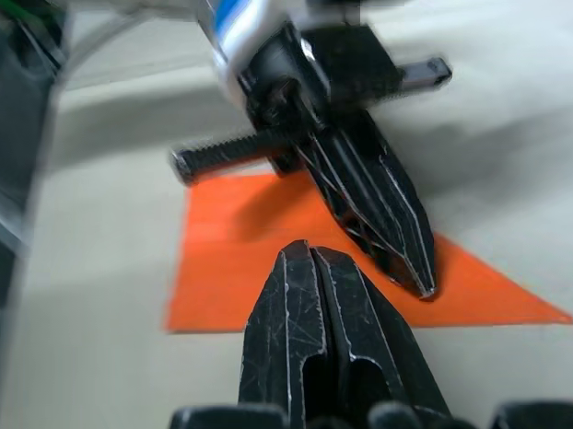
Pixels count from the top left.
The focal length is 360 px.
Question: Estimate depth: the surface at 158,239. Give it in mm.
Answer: The surface at 158,239 sits about 143 mm away.

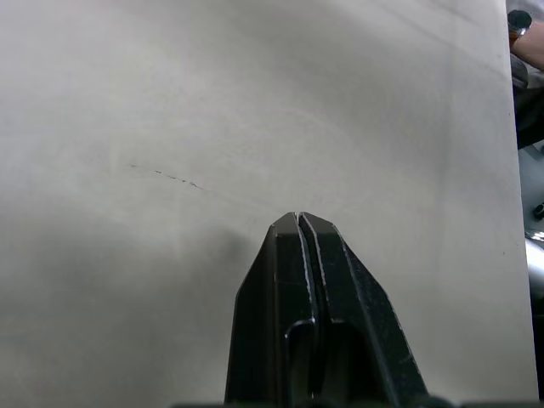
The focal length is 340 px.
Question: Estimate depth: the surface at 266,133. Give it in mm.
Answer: The surface at 266,133 sits about 138 mm away.

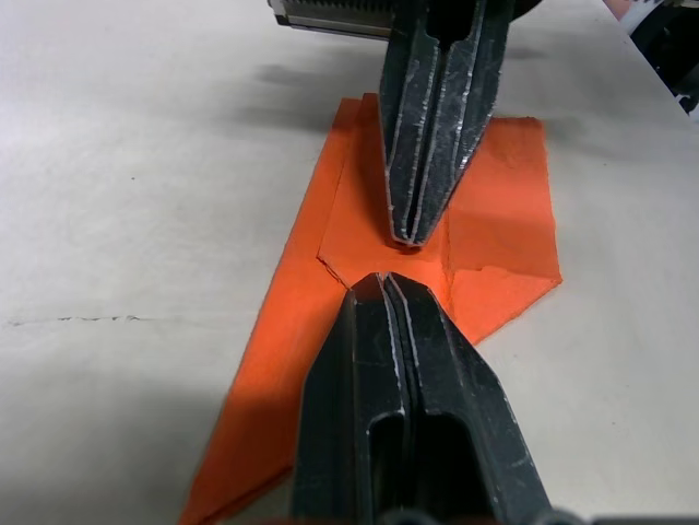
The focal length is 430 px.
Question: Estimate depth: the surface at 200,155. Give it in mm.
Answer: The surface at 200,155 sits about 131 mm away.

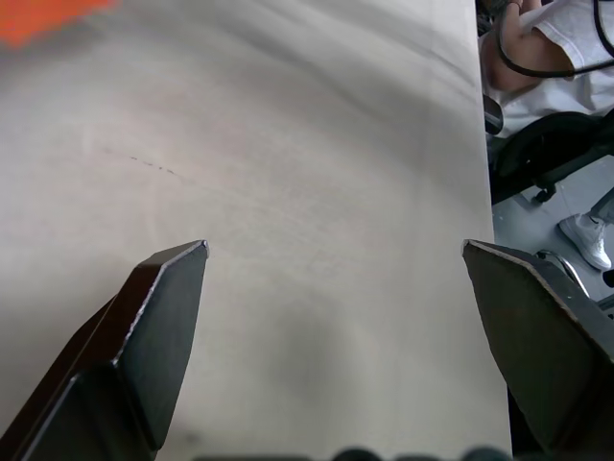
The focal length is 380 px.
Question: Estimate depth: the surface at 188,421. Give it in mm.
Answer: The surface at 188,421 sits about 99 mm away.

